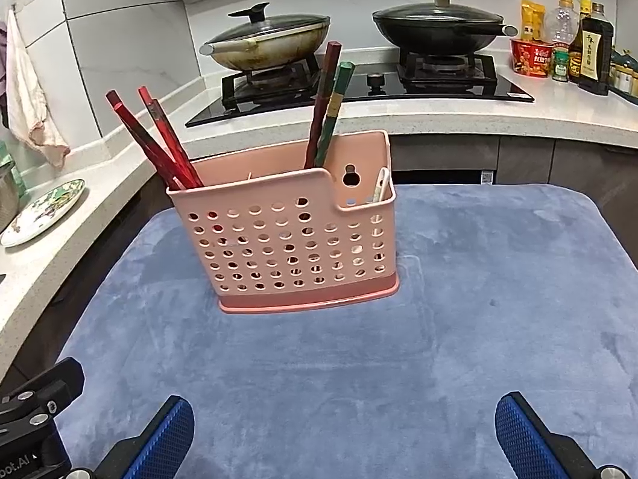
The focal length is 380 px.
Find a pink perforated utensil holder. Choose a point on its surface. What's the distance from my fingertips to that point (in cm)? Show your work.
Where the fingertips would meet: at (348, 399), depth ≈ 12.9 cm
Pink perforated utensil holder: at (280, 237), depth ≈ 30.4 cm
Ahead = object depth − fingertip depth = 30.4 − 12.9 = 17.5 cm
Right of the fingertips ≈ -5.4 cm
Down from the fingertips ≈ -8.5 cm
Total distance = √(ahead² + right² + down²) = √(17.5² + (-5.4)² + (-8.5)²) = 20.2 cm
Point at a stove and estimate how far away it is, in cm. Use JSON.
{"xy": [471, 76], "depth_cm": 73.3}
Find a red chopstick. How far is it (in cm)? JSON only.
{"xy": [149, 101], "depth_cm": 27.2}
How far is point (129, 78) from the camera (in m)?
0.69
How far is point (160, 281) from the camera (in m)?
0.42
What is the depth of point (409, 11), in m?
0.67
